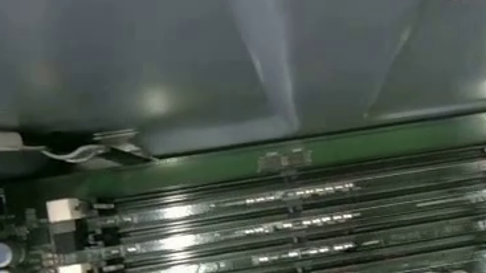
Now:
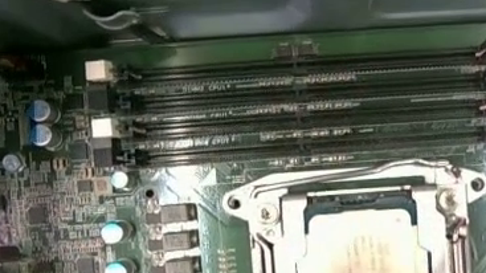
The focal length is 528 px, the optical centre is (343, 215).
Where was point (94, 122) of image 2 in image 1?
[62, 269]
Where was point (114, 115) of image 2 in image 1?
[85, 254]
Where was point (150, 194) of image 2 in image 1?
out of view
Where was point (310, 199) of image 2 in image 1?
out of view
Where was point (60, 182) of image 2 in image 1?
out of view
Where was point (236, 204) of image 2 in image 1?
out of view
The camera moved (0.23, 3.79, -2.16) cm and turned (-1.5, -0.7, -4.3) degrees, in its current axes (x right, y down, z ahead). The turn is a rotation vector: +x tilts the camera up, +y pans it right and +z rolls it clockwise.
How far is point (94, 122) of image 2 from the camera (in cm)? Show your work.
Same point in image 1: (62, 269)
Lens distortion: small
Corrected for the turn = (62, 269) rotated by (1.5, 0.7, 4.3) degrees = (68, 234)
Parallax in y = 234 - 122 = 112 px
Pixels from centre = 234 - 215 = 19 px
Depth = (focal length · move down - pixels from centre · move ahead) / parallax = (528 · 3.79 - 19 · (-2.16)) / 112 = (2001.12 - (-41.04)) / 112 = 2042.16 / 112 = 18.2 cm
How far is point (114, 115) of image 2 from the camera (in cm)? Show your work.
Same point in image 1: (85, 254)
Lens distortion: small
Corrected for the turn = (85, 254) rotated by (1.5, 0.7, 4.3) degrees = (92, 221)
Parallax in y = 221 - 115 = 106 px
Pixels from centre = 221 - 215 = 6 px
Depth = (focal length · move down - pixels from centre · move ahead) / parallax = (528 · 3.79 - 6 · (-2.16)) / 106 = (2001.12 - (-12.96)) / 106 = 2014.08 / 106 = 19.0 cm
